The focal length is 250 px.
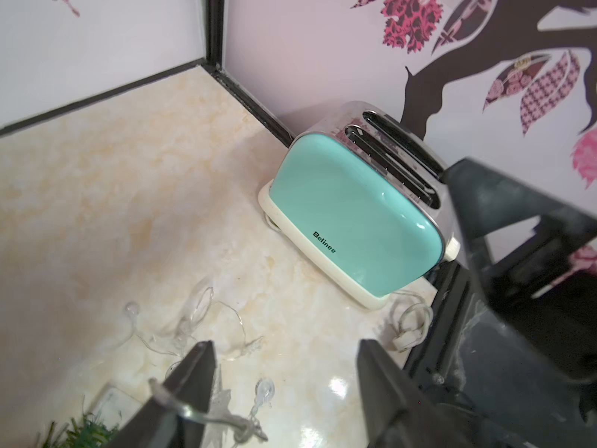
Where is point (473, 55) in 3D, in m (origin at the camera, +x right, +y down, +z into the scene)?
(0.236, -0.215, 0.349)

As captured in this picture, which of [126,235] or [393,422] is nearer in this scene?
[393,422]

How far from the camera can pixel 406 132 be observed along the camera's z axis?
14.92 inches

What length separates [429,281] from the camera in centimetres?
51.8

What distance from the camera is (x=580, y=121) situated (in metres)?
0.326

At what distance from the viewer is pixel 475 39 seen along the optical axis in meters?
0.338

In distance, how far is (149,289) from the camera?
13.69 inches

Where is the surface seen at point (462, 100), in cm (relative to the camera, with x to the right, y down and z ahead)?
(24.3, -17.2, 38.4)

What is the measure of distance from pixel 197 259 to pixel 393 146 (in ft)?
1.073

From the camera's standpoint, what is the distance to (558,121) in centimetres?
33.8

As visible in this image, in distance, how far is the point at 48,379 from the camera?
0.277 metres

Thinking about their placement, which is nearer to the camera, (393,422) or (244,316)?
(393,422)

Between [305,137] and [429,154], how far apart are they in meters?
0.182

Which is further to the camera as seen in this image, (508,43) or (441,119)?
(441,119)

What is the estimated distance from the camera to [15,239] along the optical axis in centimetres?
31.8

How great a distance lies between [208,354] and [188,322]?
0.296 meters

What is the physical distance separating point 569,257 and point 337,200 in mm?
229
